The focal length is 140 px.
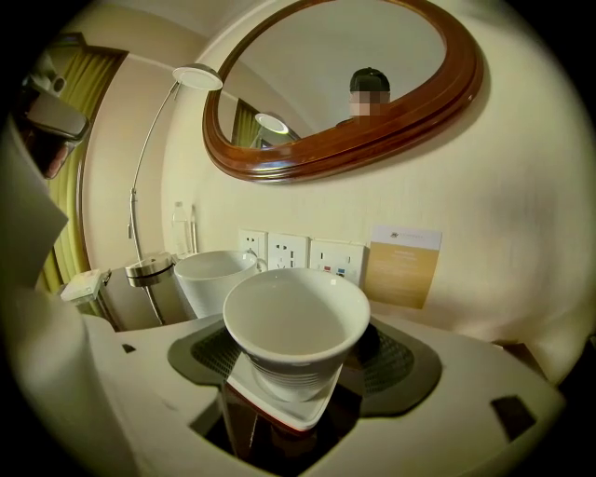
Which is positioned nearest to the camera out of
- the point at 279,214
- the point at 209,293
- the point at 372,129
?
the point at 209,293

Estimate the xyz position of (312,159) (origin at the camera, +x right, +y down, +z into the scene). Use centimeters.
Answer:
(1.8, -12.2, 19.2)

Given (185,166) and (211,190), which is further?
(185,166)

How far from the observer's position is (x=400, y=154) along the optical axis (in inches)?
6.04

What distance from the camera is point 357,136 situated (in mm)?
157

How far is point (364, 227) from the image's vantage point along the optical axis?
0.19 metres

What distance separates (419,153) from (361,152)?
0.282 ft

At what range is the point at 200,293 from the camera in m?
0.10

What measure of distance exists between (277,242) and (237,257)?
0.11 meters

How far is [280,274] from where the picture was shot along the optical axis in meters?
0.10

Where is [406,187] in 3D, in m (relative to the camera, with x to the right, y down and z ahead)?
(0.145, -0.073, 0.158)

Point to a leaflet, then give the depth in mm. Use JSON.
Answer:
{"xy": [402, 265], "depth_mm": 173}

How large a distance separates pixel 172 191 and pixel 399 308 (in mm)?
1055

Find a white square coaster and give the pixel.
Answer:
[278, 402]

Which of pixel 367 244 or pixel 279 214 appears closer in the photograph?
pixel 367 244

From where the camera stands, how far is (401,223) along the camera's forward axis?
168 mm

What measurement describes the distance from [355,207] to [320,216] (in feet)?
0.18

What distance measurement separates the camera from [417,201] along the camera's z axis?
0.503 feet

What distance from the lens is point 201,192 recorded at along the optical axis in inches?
16.52
